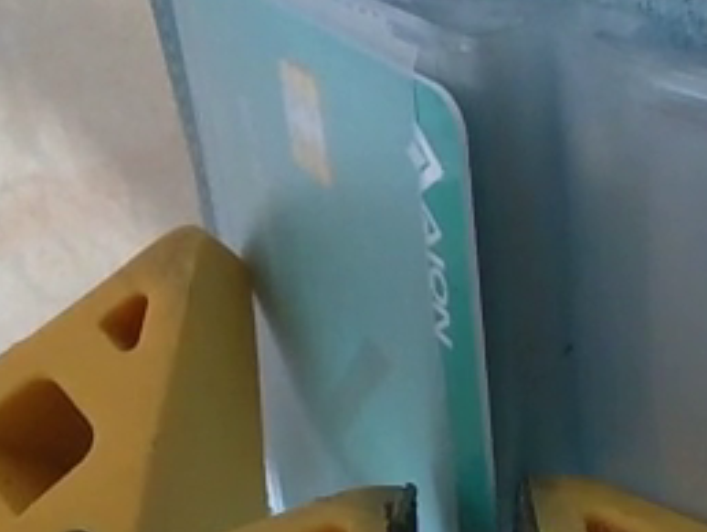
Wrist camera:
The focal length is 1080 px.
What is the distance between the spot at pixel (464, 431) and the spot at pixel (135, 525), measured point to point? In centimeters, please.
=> about 3.2 centimeters
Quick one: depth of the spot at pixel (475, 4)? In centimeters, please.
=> about 7.9 centimeters
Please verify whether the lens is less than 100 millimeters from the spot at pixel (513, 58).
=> yes
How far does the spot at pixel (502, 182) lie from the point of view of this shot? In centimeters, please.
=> about 8.0 centimeters
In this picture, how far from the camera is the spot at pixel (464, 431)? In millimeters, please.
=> about 92 millimeters
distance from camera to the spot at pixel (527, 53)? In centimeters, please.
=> about 7.5 centimeters
